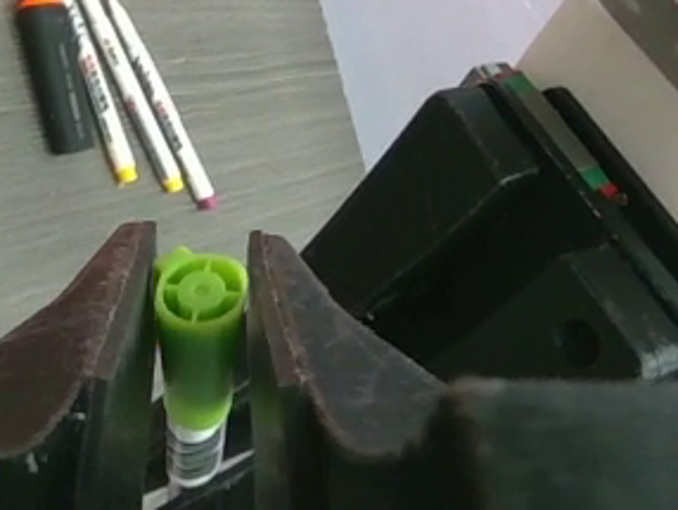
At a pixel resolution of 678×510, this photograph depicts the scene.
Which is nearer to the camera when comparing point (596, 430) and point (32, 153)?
point (596, 430)

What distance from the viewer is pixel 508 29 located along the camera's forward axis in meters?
0.675

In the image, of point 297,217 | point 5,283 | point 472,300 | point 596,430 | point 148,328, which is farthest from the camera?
point 297,217

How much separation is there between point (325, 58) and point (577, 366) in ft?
1.782

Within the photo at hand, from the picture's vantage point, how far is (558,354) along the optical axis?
157 millimetres

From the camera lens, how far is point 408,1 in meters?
0.702

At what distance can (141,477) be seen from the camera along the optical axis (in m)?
0.126

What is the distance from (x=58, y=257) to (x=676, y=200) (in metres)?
0.321

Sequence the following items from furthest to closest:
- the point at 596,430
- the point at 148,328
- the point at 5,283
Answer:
1. the point at 5,283
2. the point at 148,328
3. the point at 596,430

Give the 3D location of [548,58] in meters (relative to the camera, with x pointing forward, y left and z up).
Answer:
(0.183, -0.040, 0.038)

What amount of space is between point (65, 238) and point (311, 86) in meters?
0.267

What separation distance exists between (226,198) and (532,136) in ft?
1.279

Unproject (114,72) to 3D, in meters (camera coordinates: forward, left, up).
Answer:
(0.472, 0.117, 0.095)

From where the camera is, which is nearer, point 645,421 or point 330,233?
point 645,421

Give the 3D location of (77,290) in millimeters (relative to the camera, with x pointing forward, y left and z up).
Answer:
(111, 32, -4)

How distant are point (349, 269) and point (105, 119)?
1.014 ft

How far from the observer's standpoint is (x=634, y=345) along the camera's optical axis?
0.149m

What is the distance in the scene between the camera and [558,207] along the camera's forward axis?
0.166m

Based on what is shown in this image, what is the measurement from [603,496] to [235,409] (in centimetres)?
14.7

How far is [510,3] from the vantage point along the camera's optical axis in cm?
67.0

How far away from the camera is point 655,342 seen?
15.2 centimetres

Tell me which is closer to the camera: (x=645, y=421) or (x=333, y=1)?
(x=645, y=421)

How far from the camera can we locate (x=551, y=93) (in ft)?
0.588
